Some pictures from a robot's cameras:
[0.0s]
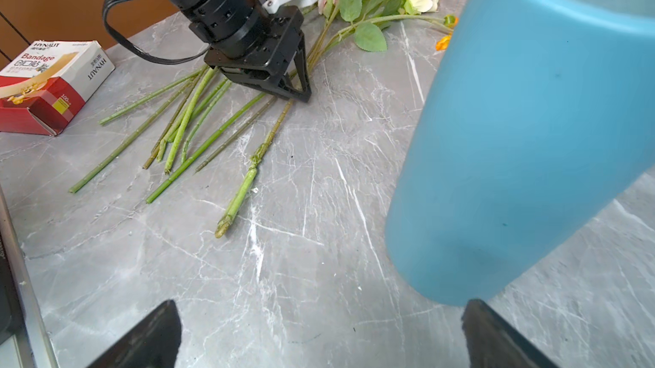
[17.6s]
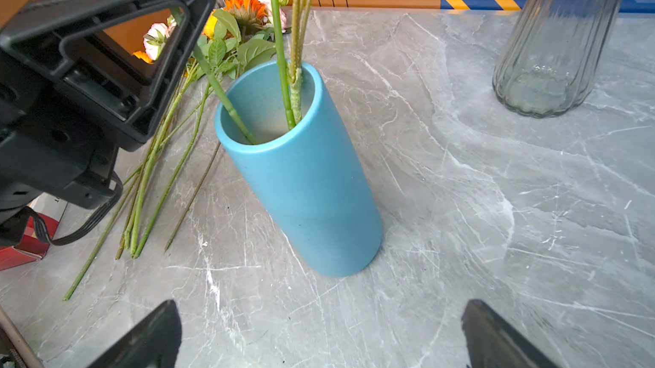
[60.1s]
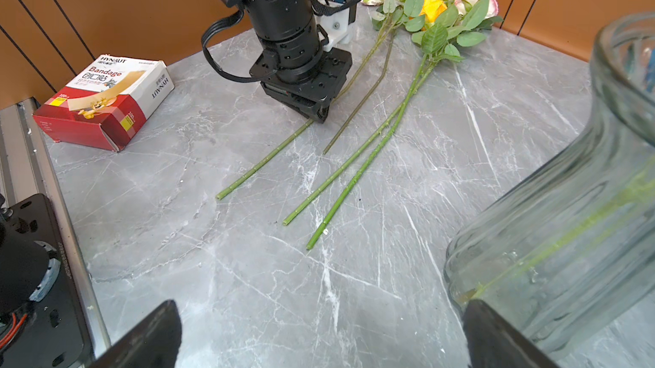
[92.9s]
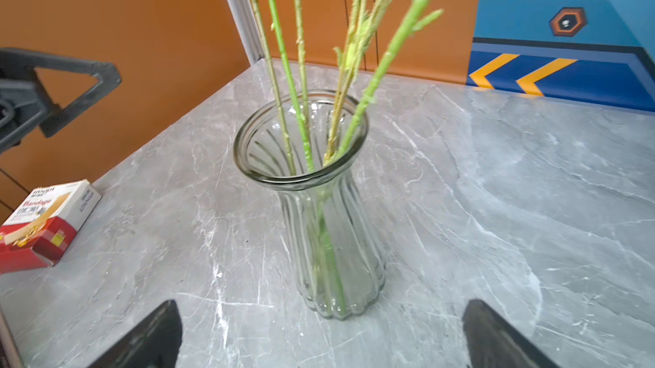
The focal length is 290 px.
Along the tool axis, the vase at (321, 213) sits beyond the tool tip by 115 millimeters.
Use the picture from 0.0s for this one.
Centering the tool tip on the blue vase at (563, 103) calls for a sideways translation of 67 millimeters to the right.
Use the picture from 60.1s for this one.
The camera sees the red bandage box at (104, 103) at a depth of 372 millimeters.
